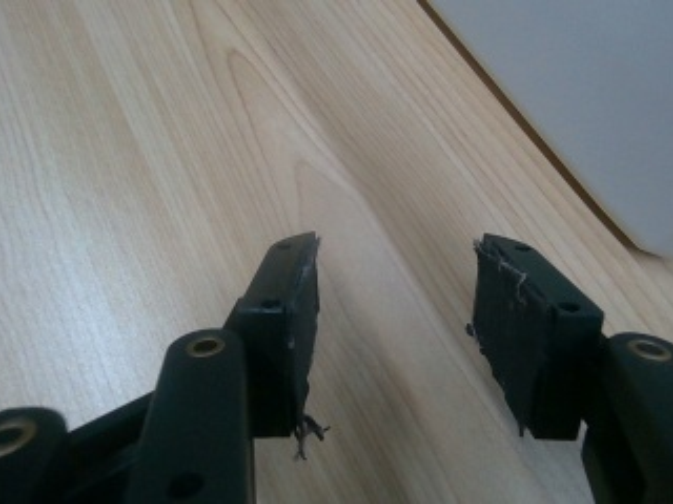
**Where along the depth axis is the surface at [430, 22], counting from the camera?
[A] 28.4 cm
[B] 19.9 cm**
B

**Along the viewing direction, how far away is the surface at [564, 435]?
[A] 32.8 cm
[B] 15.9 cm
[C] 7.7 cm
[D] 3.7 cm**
C

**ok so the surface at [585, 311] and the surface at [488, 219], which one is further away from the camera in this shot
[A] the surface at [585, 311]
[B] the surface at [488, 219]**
B

